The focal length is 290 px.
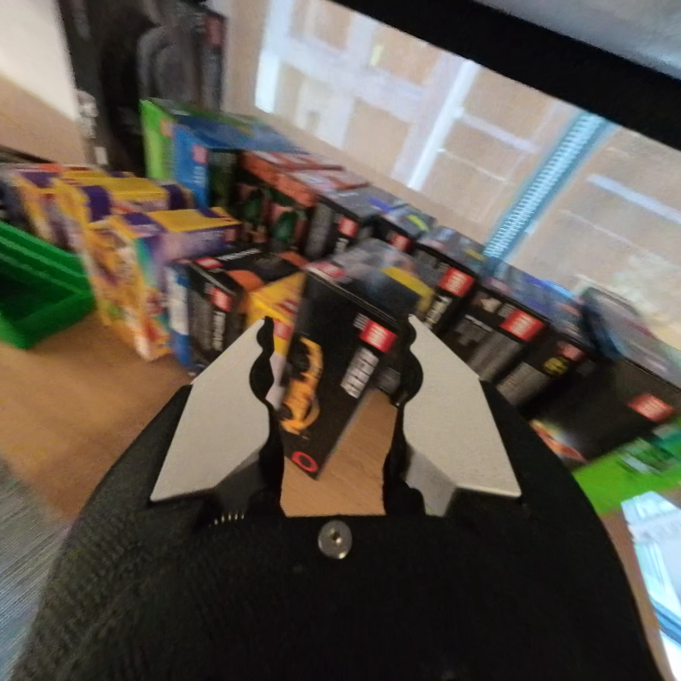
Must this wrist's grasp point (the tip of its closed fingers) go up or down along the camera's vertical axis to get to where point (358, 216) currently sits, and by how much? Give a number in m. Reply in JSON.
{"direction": "up", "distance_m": 0.146}

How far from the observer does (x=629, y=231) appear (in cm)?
43.8

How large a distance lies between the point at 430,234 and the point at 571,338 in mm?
218

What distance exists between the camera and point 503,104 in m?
0.439

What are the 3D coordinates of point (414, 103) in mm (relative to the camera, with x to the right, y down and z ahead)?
(126, -405, 488)

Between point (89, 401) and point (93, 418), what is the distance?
1.00 inches

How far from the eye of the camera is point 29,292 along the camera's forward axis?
1.354 ft

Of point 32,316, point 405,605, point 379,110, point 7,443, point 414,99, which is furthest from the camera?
point 379,110

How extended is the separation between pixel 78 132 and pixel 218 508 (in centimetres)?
127.1

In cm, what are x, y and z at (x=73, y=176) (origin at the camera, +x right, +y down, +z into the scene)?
(-36.1, -22.2, 38.7)

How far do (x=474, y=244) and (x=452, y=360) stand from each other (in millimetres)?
409

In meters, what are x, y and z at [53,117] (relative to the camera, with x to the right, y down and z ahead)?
(-0.865, -0.670, 0.859)

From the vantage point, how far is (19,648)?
23.19 inches

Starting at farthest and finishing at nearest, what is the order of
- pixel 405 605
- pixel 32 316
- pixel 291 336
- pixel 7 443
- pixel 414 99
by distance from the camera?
pixel 414 99, pixel 32 316, pixel 7 443, pixel 291 336, pixel 405 605

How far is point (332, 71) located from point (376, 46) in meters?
0.087

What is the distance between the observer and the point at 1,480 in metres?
0.756

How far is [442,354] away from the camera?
0.337ft

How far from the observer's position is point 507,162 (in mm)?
469

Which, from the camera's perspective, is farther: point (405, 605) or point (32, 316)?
point (32, 316)

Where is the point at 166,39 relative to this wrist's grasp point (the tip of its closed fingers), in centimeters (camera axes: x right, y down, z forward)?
(-29.9, -50.6, 33.9)

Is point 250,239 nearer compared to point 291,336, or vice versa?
point 291,336

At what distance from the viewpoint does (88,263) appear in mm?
364

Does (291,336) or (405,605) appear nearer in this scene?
(405,605)

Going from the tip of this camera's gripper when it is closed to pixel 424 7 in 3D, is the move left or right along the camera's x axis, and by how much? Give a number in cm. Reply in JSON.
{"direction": "right", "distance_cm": 12.3}

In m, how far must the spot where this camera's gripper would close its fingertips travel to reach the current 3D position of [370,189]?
0.414

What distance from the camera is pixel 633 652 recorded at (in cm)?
4.1

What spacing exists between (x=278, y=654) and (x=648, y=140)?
63.4 centimetres
